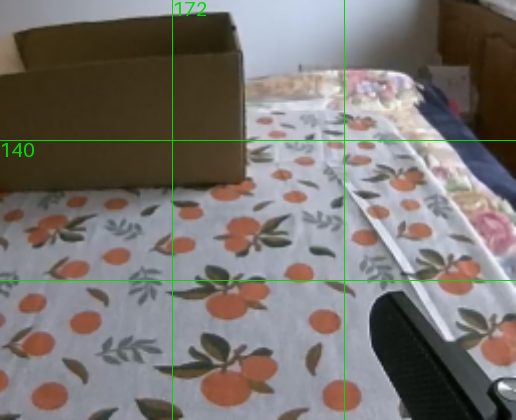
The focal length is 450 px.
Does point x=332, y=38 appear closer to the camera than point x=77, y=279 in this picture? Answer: no
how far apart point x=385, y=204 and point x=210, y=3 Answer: ~1.904 m
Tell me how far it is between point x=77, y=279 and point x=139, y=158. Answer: ~0.134 m
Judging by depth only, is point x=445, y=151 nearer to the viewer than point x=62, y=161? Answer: no
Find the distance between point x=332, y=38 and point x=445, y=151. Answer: ~1.321 m
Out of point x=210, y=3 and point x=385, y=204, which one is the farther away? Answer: point x=210, y=3
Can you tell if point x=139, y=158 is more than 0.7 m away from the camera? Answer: no
